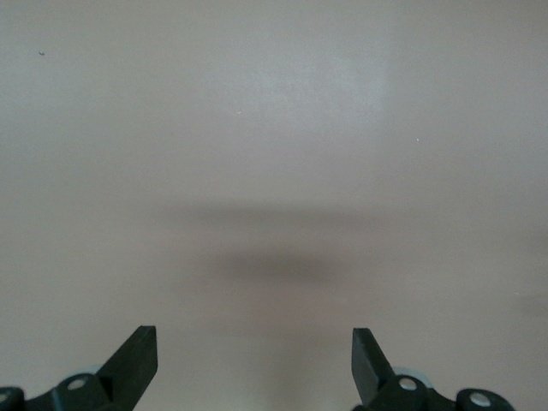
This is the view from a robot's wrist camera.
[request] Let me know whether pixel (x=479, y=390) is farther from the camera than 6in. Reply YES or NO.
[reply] NO
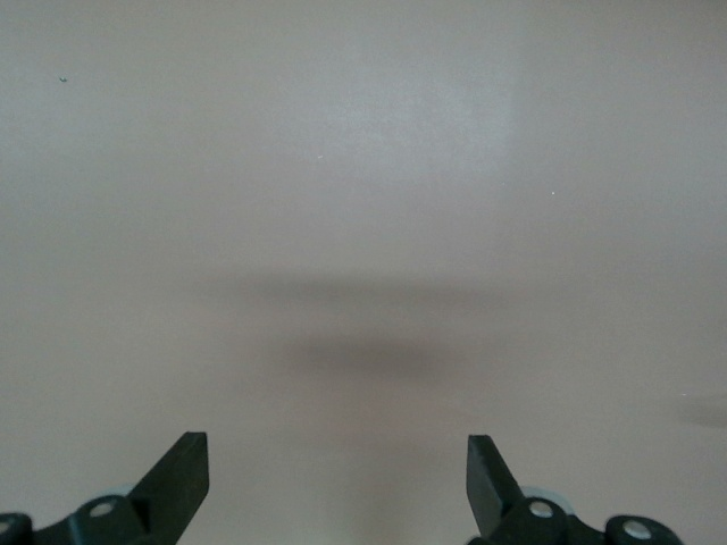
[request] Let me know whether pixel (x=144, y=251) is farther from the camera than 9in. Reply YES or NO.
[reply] YES
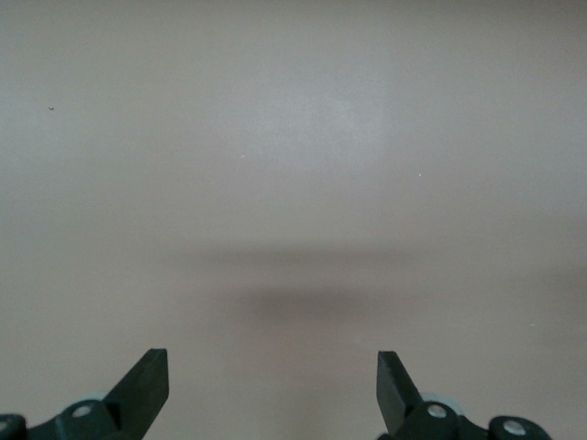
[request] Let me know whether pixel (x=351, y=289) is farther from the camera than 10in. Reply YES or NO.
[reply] YES
